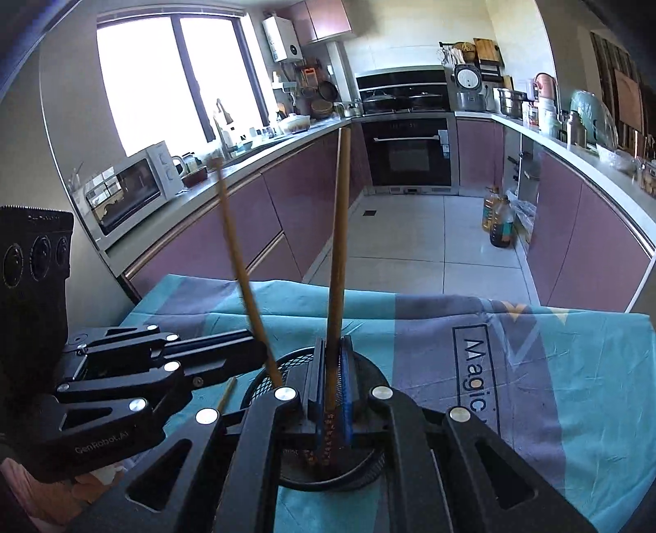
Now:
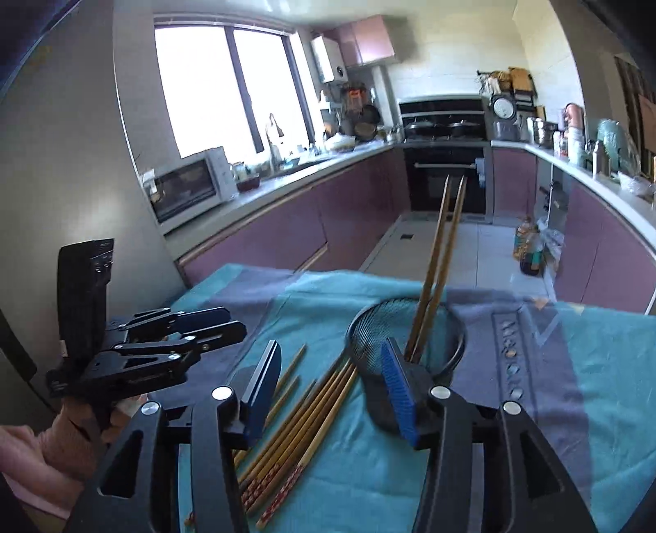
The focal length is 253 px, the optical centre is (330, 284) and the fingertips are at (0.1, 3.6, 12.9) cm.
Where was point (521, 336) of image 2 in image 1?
[490, 359]
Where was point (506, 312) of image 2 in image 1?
[472, 325]
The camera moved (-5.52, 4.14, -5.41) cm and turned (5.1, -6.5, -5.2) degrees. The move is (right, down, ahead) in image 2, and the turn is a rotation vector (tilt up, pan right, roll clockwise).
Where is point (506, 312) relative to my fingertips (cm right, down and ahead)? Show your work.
Match in image 1: (472, 325)
Lens distortion: significant, but it mostly cancels in the depth
With the camera's turn undone = (472, 325) rotated by (-5.1, 6.5, 5.2) degrees = (510, 368)
Parallax in y = 368 − 312 = 56 px
Pixels from centre = 368 − 284 = 84 px
Depth = (focal length × move down − pixels from centre × move ahead) ÷ parallax = (253 × 4.14 − 84 × (-5.41)) ÷ 56 = (1047.42 − (-454.44)) ÷ 56 = 1501.86 ÷ 56 = 26.8 cm
Right of the camera ≈ 22.9 cm
Down from the camera ≈ 3.7 cm
From the fingertips = (right, down, depth) − fingertips = (22.9, 3.7, 26.8) − (0.1, 3.6, 12.9) = (22.8, 0.1, 13.9) cm
Would the fingertips close on that exact spot? no
